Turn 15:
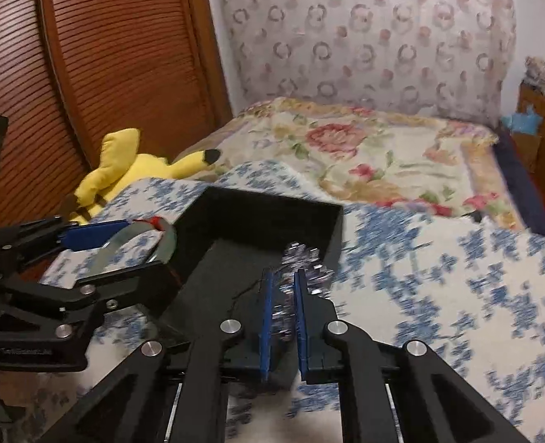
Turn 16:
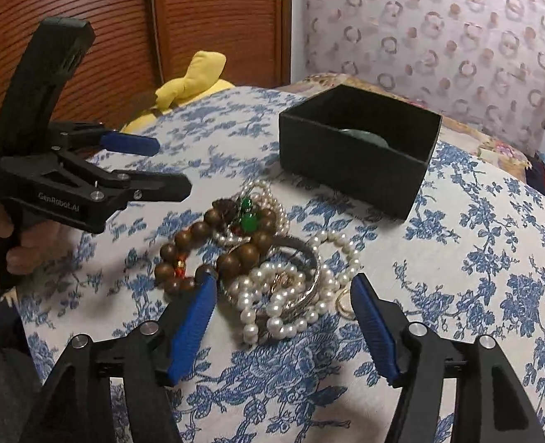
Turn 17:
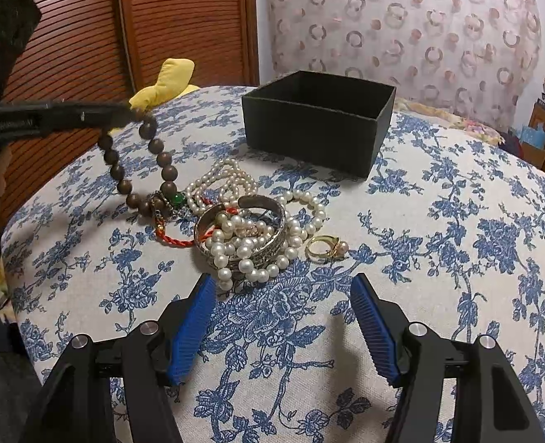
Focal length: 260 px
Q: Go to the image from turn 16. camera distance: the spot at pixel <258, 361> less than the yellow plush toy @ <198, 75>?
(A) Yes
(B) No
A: A
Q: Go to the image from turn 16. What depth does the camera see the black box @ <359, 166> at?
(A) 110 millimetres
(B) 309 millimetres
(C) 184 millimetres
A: C
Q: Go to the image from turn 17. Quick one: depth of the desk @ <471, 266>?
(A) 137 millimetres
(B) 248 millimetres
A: A
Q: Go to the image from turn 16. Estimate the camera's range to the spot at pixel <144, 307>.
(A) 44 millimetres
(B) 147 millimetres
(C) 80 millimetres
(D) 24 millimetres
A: B
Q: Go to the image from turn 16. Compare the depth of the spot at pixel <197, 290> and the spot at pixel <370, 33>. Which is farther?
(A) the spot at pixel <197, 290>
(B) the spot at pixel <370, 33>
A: B
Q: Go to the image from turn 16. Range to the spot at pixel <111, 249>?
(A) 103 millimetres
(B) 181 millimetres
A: B
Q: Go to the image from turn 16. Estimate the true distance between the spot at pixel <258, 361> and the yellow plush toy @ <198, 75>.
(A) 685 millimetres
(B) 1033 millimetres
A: A
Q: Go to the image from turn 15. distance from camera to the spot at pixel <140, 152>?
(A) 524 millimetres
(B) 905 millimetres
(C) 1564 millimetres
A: B
